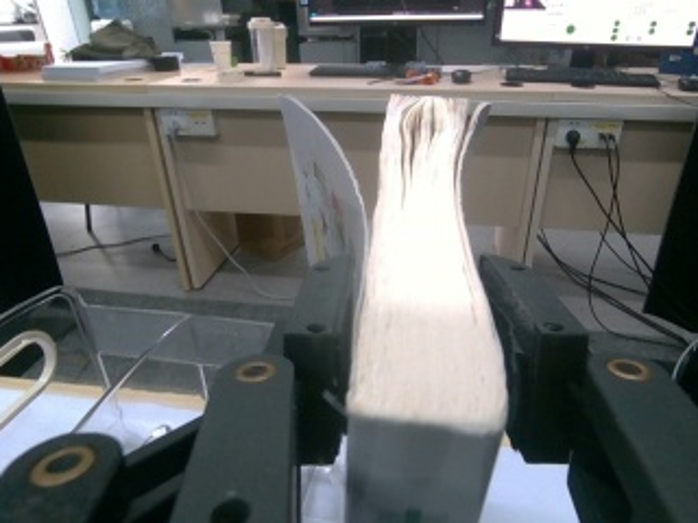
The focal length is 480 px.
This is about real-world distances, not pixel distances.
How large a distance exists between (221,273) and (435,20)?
3.983 feet

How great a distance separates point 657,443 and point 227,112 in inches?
59.34

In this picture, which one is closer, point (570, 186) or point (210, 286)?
point (570, 186)

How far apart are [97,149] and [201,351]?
4.961ft

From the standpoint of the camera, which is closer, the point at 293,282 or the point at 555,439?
the point at 555,439

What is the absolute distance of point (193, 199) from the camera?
1.621 metres

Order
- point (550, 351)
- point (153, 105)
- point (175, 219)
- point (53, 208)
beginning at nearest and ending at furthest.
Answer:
point (550, 351) → point (153, 105) → point (175, 219) → point (53, 208)

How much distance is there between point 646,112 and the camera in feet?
3.959

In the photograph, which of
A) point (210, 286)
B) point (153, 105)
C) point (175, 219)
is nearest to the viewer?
point (153, 105)

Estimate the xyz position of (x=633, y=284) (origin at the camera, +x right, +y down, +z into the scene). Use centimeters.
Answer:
(107.4, 8.7, 172.9)

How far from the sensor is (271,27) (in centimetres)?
158.4

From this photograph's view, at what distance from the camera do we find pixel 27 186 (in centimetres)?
127.4

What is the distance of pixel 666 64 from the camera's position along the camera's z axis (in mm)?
1478

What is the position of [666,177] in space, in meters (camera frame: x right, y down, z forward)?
(0.900, -0.238, 1.294)

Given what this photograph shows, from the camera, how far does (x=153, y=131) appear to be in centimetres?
149.8

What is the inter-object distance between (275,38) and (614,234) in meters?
1.322

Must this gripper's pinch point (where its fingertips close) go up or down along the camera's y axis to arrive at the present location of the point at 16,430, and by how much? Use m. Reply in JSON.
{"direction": "down", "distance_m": 0.127}

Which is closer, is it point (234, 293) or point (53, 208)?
point (234, 293)

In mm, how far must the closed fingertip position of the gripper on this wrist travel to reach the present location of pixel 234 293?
1717

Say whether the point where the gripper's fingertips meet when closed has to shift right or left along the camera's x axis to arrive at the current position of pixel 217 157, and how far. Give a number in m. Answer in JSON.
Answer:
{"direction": "left", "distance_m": 0.429}

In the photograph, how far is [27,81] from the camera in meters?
1.538

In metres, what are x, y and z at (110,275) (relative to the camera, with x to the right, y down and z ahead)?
(-0.952, 0.057, 1.936)

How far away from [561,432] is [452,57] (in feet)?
6.497

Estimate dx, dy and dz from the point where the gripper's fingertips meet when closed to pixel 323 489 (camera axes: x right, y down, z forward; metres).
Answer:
(-0.031, 0.147, 0.209)

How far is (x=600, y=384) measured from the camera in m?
0.063

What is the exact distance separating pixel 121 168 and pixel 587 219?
4.934 ft

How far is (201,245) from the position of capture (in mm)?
1779
